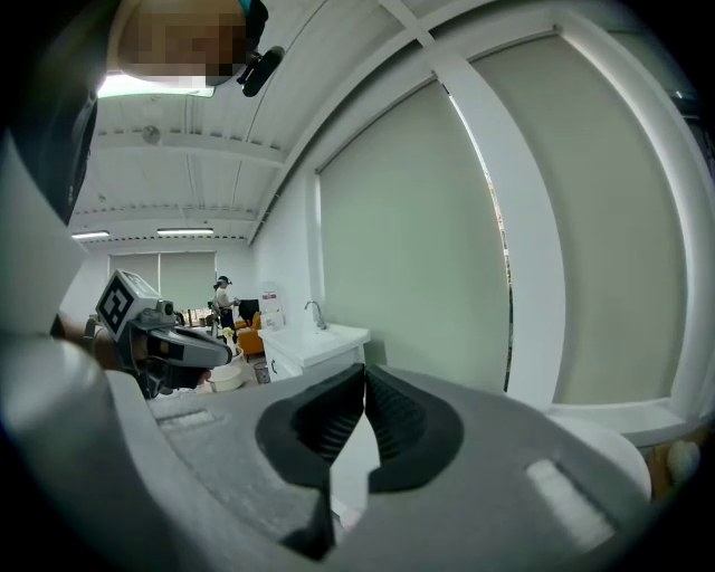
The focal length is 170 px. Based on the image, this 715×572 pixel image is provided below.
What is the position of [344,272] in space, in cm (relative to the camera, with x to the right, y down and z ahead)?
(-14.8, -9.1, 157.3)

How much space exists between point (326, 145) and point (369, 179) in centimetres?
82.7

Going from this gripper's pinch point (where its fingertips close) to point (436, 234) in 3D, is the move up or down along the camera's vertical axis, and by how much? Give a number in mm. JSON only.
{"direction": "up", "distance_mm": 341}

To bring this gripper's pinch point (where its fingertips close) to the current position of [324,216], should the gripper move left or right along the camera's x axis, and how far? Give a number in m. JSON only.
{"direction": "left", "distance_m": 0.394}

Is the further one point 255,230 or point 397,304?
point 255,230

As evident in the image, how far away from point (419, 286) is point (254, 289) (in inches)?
188.43

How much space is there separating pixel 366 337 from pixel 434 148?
1.376 meters

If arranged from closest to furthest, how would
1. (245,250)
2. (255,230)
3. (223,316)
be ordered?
(223,316), (255,230), (245,250)

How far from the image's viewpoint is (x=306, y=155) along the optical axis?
181.3 cm

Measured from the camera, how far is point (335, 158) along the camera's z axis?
1647 mm

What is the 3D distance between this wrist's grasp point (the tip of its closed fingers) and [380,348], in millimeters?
1285

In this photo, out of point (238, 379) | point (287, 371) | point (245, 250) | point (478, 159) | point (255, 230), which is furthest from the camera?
point (245, 250)

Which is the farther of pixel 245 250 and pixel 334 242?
pixel 245 250

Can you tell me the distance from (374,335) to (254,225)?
149.20 inches

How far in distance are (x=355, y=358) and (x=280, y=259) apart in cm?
198.0

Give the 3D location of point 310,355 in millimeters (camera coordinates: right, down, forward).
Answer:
(-269, 396, 840)

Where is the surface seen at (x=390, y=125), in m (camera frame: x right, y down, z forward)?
(0.252, -1.313, 1.113)

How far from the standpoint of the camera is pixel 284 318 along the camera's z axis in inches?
95.59

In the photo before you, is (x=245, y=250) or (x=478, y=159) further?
(x=245, y=250)

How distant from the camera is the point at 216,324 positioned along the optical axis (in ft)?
8.072

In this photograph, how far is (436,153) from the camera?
892mm

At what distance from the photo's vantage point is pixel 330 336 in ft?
4.206

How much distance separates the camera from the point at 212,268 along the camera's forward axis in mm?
3810

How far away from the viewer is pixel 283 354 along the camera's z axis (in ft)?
3.379

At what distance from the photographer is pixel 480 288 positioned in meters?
0.786

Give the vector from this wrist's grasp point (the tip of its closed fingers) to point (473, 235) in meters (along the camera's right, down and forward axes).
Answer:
(0.617, -0.305, 0.695)

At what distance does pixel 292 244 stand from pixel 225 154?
56.21 inches
